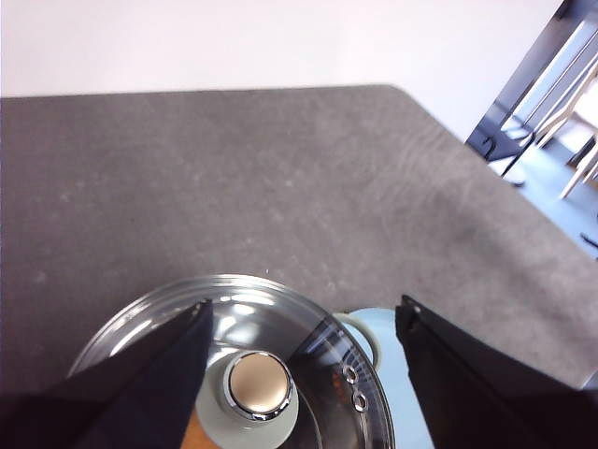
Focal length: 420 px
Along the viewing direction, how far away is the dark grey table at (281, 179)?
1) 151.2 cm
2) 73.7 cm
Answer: 2
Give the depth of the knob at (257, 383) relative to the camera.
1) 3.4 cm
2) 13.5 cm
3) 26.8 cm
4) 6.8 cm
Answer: 3
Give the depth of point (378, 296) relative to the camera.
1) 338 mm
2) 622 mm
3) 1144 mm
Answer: 2
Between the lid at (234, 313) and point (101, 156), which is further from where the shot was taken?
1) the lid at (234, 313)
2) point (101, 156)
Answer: 2
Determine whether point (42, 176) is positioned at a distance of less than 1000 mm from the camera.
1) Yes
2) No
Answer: 1
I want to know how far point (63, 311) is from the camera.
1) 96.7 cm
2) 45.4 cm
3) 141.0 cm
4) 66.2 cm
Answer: 2
